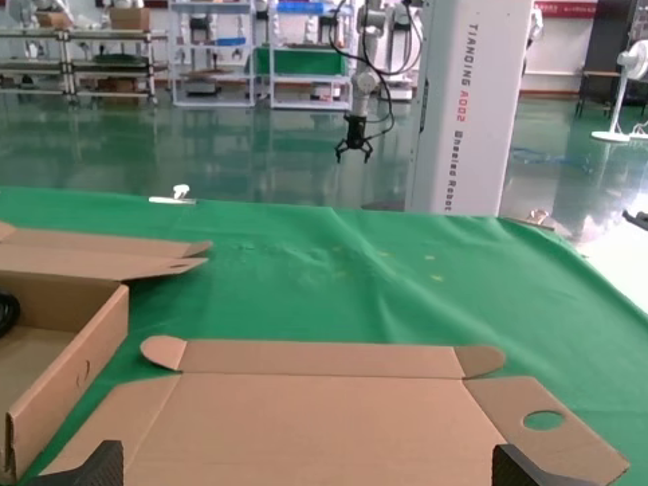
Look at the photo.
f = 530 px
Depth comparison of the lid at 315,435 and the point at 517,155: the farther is the point at 517,155.
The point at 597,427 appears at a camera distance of 37.7 cm.
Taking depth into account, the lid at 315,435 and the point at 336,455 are 2.6 cm apart.
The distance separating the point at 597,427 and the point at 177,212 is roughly 57.6 cm.
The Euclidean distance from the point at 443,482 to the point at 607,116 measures 547.7 cm.
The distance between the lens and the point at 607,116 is 496.5 cm.
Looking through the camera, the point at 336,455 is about 30.8 cm away.
